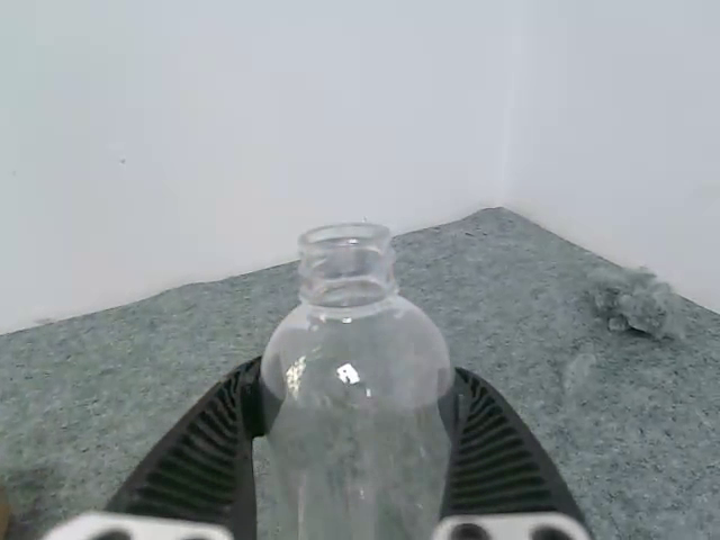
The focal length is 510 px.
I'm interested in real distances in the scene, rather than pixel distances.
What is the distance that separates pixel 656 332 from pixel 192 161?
0.429m

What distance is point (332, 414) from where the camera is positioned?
111mm

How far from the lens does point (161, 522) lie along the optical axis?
0.247 ft

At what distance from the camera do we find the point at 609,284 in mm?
444

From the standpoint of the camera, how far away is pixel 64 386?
1.268 feet

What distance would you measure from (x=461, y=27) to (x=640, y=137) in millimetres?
219

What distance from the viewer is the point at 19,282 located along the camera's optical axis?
44.3 centimetres

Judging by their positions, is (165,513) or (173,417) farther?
(173,417)

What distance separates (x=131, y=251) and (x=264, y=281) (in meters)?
0.128

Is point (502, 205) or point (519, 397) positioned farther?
point (502, 205)

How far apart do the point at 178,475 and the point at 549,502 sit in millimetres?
61

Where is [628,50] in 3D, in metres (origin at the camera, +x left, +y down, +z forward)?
(-0.247, -0.212, 0.488)

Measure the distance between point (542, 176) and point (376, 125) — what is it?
0.222m

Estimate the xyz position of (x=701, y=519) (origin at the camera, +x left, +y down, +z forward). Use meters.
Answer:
(-0.182, 0.137, 0.278)

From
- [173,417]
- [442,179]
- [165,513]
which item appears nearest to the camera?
[165,513]

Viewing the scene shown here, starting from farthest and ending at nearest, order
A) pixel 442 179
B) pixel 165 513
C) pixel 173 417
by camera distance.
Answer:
pixel 442 179
pixel 173 417
pixel 165 513

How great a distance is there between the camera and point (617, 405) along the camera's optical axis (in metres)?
0.355

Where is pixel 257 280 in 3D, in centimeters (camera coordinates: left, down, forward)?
(11.8, 1.0, 52.6)

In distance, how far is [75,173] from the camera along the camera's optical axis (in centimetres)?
43.1

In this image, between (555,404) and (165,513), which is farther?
(555,404)

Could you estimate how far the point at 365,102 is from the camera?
1.747 feet

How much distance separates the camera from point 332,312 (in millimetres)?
118

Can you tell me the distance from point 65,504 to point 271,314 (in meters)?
0.215
